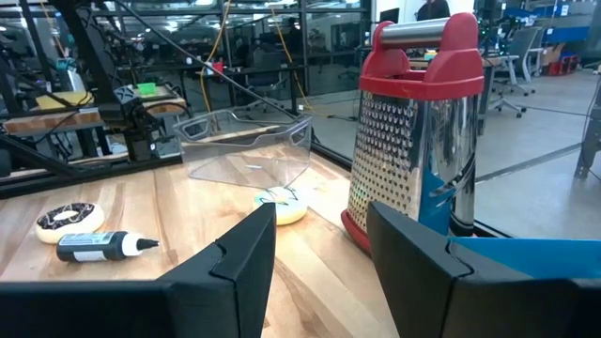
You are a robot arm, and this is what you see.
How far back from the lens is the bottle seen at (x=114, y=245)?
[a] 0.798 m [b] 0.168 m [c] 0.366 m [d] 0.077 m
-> [c]
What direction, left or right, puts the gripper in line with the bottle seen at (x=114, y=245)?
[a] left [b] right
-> [a]
